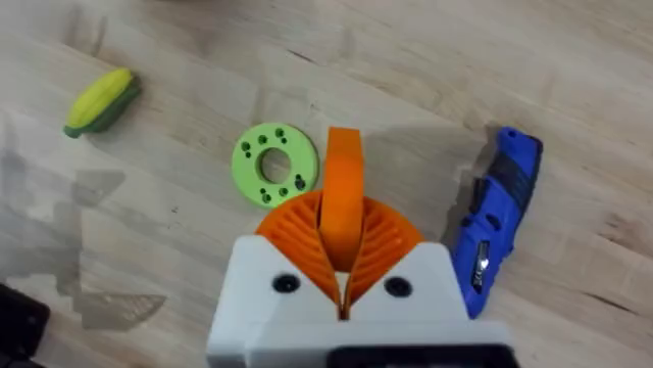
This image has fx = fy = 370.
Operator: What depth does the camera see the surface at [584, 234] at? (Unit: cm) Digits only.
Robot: 38.6
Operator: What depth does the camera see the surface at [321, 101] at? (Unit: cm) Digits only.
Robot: 39.4
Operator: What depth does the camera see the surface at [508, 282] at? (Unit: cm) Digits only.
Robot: 39.6
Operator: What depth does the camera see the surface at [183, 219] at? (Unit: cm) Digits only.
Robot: 41.6
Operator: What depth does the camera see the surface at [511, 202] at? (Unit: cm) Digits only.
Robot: 35.2
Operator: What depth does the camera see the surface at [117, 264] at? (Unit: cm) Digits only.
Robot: 42.5
